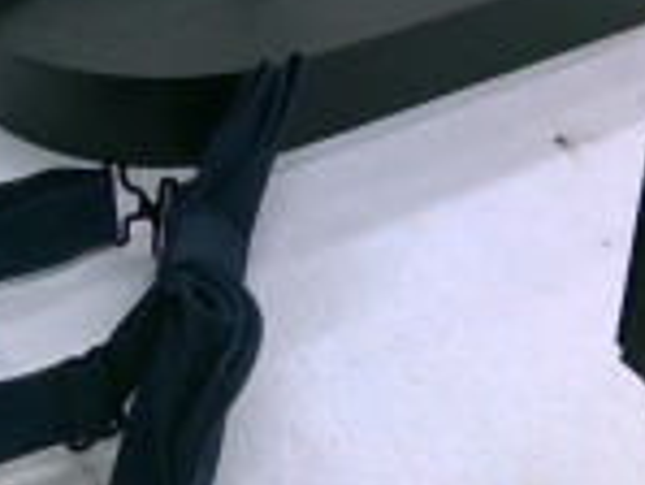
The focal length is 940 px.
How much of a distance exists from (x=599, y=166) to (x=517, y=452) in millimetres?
105

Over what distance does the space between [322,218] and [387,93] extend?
0.052 meters

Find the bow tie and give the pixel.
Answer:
(183,322)

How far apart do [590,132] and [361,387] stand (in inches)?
4.86

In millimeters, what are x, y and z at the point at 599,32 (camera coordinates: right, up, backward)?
(91, 71, -326)

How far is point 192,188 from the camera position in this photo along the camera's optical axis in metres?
0.214

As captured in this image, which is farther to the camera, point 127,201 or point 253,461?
point 127,201

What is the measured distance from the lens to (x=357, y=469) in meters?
0.193

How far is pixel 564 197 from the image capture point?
26.4cm

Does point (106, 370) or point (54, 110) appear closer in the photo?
point (106, 370)

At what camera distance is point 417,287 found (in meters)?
0.233

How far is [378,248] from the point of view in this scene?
242 mm

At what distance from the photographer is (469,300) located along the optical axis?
0.231 m

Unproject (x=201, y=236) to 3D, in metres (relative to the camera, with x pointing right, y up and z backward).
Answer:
(-0.026, 0.002, -0.200)

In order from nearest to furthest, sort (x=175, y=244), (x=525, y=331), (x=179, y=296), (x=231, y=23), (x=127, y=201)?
1. (x=179, y=296)
2. (x=175, y=244)
3. (x=525, y=331)
4. (x=127, y=201)
5. (x=231, y=23)

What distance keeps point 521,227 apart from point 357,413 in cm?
7.7

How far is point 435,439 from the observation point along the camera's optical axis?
0.200 m

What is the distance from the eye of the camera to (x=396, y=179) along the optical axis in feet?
0.866
